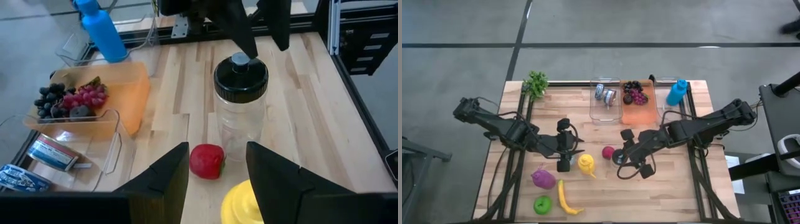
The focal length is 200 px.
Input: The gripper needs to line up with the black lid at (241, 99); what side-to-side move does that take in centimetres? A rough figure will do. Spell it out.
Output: right: four centimetres
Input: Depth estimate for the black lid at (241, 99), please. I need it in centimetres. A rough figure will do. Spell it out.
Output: twenty-four centimetres
